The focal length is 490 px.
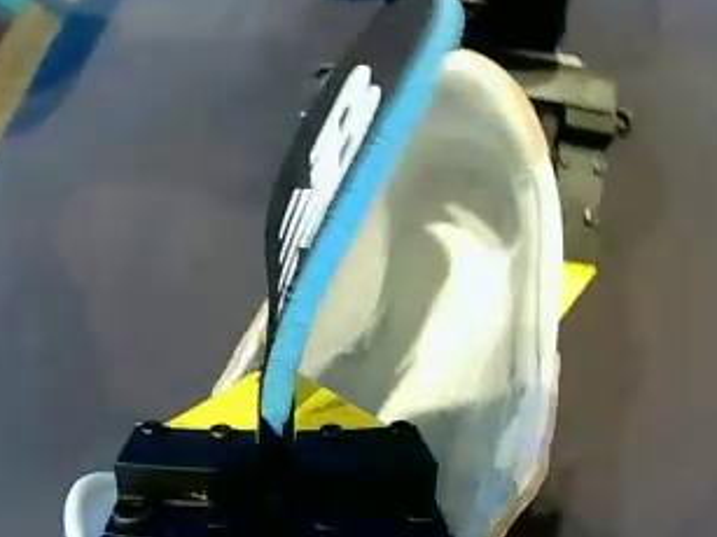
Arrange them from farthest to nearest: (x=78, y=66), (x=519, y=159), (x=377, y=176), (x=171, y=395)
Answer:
1. (x=78, y=66)
2. (x=171, y=395)
3. (x=519, y=159)
4. (x=377, y=176)

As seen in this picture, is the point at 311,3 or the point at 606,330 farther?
the point at 311,3

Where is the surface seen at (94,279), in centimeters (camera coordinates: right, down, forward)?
(-15.9, 1.0, 27.0)

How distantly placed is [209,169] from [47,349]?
6.10 inches

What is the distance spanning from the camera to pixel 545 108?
172 mm

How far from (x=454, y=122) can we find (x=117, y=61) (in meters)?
0.314

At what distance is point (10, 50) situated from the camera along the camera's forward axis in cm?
164.4

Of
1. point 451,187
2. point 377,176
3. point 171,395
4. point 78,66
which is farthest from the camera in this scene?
point 78,66

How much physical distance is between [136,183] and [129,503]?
0.830 ft

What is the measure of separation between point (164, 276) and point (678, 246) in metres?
0.276

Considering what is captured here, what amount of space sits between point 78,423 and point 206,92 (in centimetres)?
22.6

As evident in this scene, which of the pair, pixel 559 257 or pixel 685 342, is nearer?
pixel 559 257

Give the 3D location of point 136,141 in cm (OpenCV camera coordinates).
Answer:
(-14.7, -8.3, 29.6)

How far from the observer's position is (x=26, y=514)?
23.0 centimetres

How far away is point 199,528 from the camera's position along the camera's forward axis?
0.071 meters

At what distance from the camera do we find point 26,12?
5.676ft

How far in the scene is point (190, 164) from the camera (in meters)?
0.281

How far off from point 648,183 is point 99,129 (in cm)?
35.4

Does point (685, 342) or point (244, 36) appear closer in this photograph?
point (685, 342)

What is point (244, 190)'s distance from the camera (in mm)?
268

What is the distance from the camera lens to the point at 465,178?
14.3 centimetres

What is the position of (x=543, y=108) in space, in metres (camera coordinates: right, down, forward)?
(0.073, -0.058, 0.173)

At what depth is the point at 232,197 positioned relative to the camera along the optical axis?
0.268 metres
